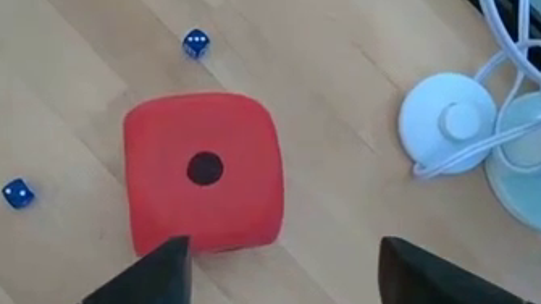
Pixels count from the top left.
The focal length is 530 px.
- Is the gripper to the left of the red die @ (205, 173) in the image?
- No
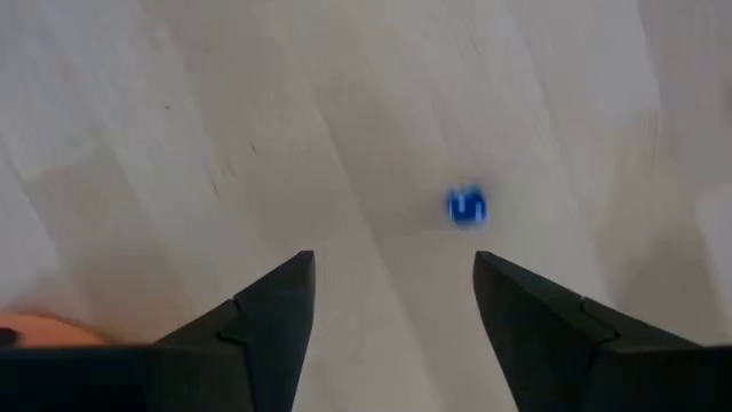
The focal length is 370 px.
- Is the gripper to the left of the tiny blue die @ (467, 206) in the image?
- Yes
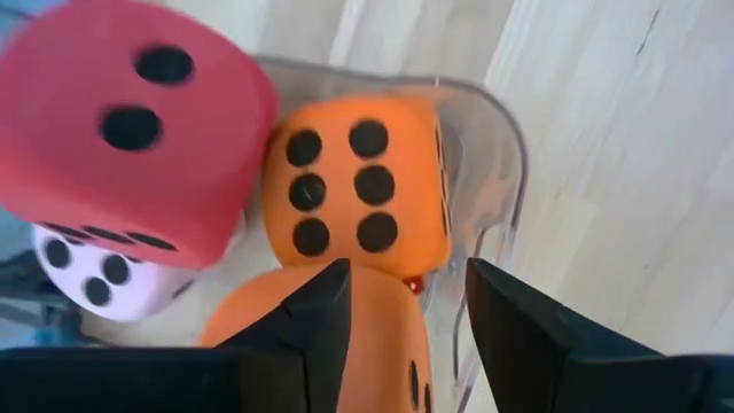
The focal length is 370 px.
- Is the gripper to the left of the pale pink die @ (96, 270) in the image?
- No
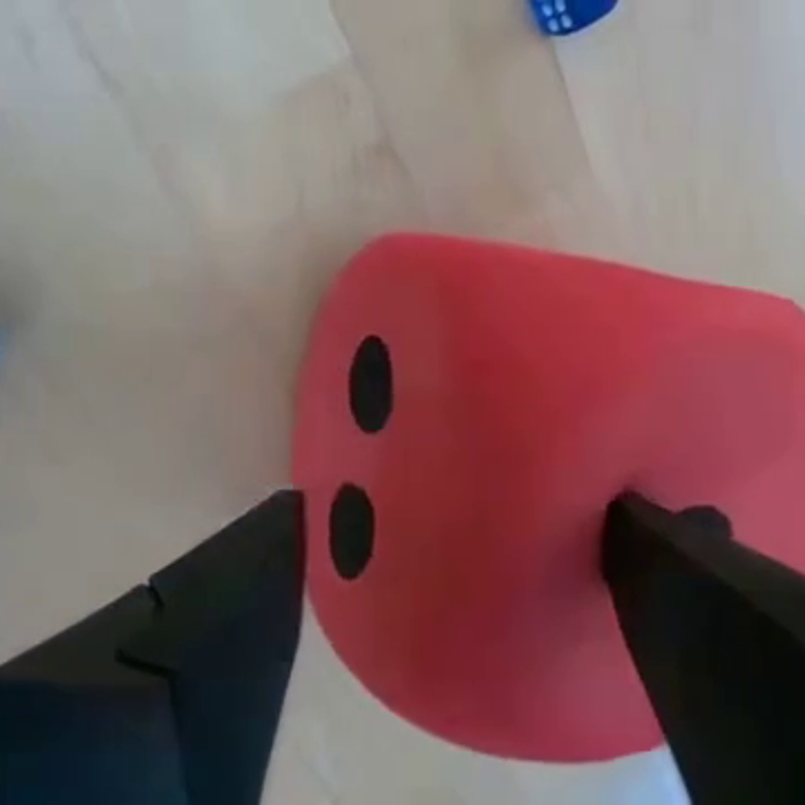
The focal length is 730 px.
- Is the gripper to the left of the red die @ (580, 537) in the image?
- Yes
